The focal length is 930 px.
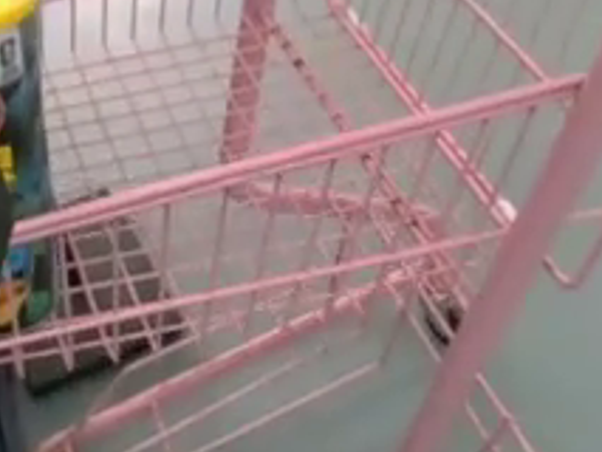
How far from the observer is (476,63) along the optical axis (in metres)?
1.743

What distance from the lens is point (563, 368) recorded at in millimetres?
1267

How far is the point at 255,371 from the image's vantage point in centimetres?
120.5

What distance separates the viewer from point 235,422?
1.162 metres

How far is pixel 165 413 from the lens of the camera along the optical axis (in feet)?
3.809

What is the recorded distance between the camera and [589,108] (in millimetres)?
458

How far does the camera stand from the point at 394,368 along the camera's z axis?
3.973 ft
